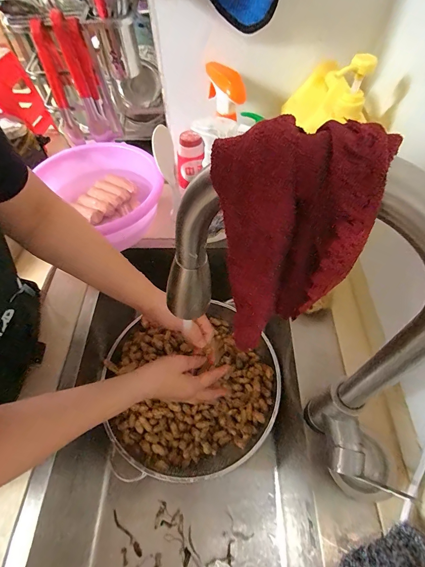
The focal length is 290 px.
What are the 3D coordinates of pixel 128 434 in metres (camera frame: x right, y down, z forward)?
(-0.152, 0.270, 0.528)

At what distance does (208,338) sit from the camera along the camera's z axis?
0.448 metres

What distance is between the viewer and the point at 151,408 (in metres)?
0.535

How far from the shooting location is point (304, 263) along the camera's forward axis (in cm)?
16.7

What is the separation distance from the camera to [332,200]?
0.449 feet

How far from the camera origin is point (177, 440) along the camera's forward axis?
545mm

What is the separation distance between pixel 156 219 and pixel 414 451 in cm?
59.1

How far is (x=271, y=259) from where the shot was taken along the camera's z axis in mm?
180

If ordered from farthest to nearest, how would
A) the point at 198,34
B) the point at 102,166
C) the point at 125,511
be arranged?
1. the point at 102,166
2. the point at 125,511
3. the point at 198,34

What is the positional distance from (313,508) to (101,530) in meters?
0.383

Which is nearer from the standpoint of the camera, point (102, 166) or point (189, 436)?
point (189, 436)

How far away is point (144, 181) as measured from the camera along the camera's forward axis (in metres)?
0.652

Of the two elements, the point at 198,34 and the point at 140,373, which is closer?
the point at 140,373

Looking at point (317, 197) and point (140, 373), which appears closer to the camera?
point (317, 197)

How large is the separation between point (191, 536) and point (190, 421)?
7.34 inches

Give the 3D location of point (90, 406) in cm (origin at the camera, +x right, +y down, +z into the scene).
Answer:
(-15.4, 15.5, 37.1)

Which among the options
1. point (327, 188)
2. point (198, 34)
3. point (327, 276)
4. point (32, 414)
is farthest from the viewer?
point (198, 34)

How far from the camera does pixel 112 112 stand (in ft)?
2.001

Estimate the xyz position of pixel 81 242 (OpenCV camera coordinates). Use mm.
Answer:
(-186, -58, 416)

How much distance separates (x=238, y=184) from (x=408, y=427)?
0.400 metres

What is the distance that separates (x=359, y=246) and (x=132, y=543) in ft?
2.076

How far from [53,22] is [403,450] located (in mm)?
815

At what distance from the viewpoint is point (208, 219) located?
22.3cm
